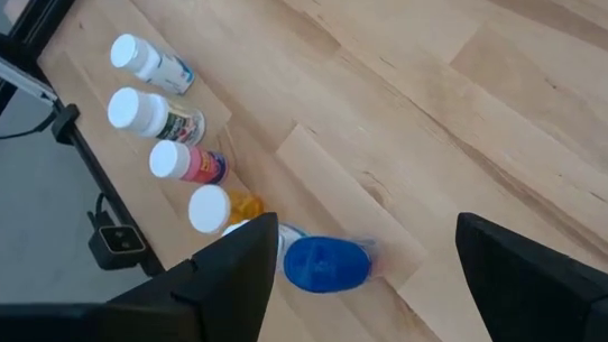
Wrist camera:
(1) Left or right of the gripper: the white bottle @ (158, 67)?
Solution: Left
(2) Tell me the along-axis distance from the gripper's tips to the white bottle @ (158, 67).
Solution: 33.5 cm
